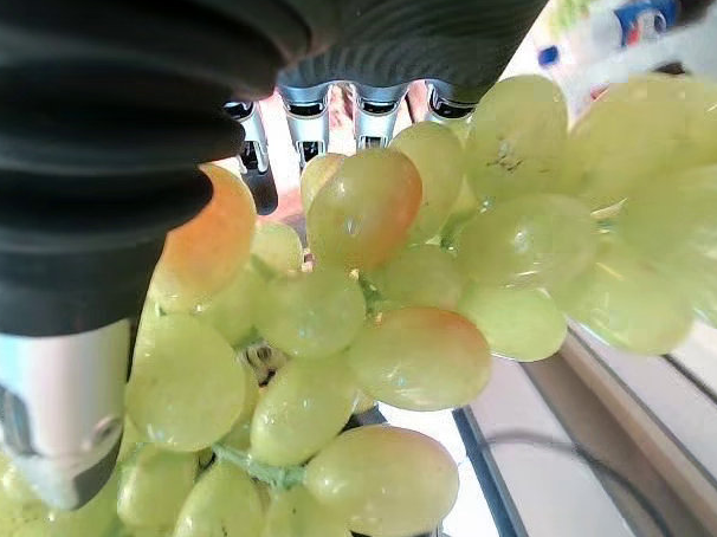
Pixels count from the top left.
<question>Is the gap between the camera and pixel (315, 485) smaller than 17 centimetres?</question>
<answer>Yes</answer>
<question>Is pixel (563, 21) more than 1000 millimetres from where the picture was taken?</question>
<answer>No</answer>
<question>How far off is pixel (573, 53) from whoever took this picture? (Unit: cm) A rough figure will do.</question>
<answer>Roughly 56 centimetres</answer>
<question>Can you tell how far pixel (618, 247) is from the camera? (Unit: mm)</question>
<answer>Roughly 95 millimetres</answer>
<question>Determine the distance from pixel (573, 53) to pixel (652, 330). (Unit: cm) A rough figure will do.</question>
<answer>Roughly 62 centimetres</answer>
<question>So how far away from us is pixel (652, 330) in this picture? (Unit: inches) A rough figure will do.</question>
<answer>Roughly 3 inches</answer>
